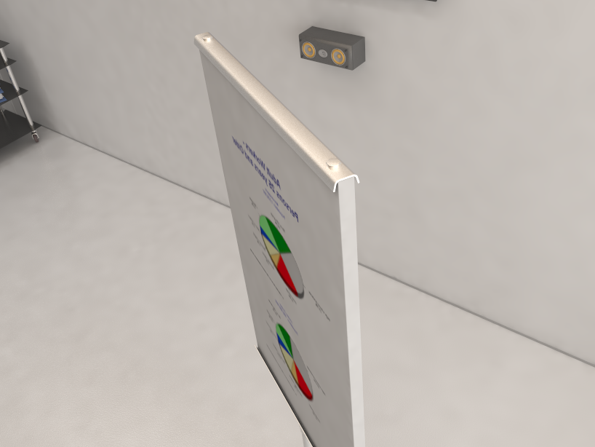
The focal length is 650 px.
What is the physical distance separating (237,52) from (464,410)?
218 cm

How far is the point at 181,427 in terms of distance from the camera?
10.1ft

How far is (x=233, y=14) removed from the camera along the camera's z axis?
11.1 feet

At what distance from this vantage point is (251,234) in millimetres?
1619

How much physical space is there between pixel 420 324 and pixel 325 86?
1.35 meters

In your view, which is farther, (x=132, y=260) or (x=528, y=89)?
(x=132, y=260)

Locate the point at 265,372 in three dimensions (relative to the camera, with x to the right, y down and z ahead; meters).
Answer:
(-0.16, 0.77, 3.30)

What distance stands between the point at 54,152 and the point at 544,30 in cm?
405

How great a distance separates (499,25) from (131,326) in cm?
245

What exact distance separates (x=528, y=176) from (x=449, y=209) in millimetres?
471

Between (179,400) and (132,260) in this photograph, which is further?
(132,260)

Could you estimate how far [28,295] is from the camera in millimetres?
3918

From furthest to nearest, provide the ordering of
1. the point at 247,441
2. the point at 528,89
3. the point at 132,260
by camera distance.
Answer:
the point at 132,260 → the point at 247,441 → the point at 528,89

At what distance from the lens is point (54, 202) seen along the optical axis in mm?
4678

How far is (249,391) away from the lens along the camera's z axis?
127 inches

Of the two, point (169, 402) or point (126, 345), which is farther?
point (126, 345)

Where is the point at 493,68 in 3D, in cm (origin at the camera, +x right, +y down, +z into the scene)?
(79, -62, 264)

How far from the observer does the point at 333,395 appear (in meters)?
1.41

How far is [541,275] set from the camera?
10.1 ft

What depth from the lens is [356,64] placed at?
297cm

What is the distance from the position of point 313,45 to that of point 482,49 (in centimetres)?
77

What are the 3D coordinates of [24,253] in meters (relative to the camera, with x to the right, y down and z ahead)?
(-1.83, 0.20, 4.25)

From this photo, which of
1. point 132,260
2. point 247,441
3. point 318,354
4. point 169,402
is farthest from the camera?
point 132,260
